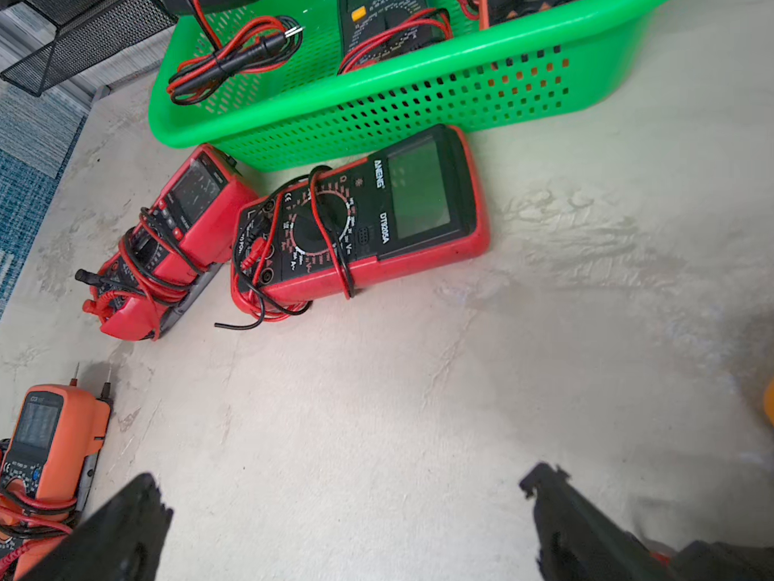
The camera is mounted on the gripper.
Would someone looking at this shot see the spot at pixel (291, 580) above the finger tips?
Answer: No.
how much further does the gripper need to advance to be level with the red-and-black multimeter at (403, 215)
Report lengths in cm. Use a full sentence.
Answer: Looking down the gripper's axis, the fingertips are behind the red-and-black multimeter at (403, 215) by 17.3 cm.
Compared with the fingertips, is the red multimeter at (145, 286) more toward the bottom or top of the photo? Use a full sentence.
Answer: The red multimeter at (145, 286) is nearer the top of the photo than the fingertips.
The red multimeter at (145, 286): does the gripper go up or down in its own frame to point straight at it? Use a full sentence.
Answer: To aim directly at the red multimeter at (145, 286), the end effector must shift, in its own frame, down.
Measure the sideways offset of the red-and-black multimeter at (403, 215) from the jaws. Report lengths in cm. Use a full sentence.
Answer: With respect to the gripper tips, the lateral displacement of the red-and-black multimeter at (403, 215) is 3.5 cm right.
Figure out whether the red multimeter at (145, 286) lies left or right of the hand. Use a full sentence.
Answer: The red multimeter at (145, 286) is positioned to the gripper's left.
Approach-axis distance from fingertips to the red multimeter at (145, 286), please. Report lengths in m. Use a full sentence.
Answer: Moving straight along its axis, the tool tip reaches the level of the red multimeter at (145, 286) after 0.223 m.
